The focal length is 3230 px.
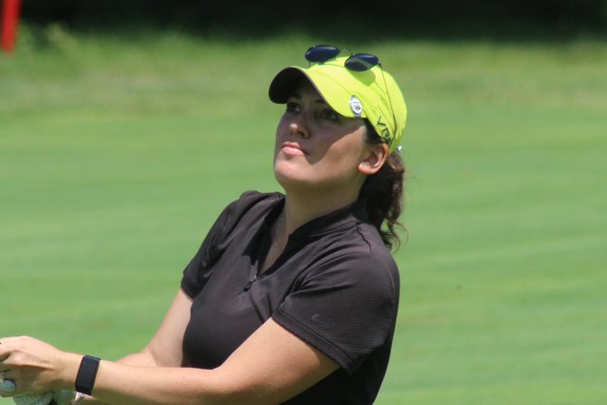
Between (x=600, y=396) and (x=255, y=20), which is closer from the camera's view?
(x=600, y=396)

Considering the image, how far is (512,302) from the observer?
19547 millimetres

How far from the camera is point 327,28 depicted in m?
61.9

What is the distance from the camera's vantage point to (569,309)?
19.2m

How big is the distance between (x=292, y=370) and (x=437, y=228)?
58.1 ft

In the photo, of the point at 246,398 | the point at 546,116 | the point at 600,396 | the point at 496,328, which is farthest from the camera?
the point at 546,116

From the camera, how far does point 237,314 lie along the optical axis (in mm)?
7258

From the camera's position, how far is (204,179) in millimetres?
29334

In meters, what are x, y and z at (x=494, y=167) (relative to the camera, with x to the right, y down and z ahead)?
(1.81, -0.33, 30.71)

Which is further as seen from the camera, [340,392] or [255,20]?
[255,20]

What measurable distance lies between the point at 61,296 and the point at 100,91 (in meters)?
24.7

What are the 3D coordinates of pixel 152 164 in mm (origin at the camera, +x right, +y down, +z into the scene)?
(-1485, -377, 31650)

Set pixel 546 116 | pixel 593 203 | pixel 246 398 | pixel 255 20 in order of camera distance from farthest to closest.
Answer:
1. pixel 255 20
2. pixel 546 116
3. pixel 593 203
4. pixel 246 398

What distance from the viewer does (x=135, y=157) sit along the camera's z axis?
32630 mm

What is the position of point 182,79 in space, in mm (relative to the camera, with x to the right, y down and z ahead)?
(-1814, -1842, 48178)

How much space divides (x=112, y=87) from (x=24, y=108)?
475cm

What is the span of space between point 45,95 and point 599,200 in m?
17.3

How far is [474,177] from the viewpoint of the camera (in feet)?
96.4

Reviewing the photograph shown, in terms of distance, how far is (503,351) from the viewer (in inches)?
683

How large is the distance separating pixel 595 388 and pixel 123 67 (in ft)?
115

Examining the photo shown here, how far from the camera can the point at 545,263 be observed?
21.9 m

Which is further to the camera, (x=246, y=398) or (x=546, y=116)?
(x=546, y=116)

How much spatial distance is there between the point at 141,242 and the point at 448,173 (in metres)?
7.18
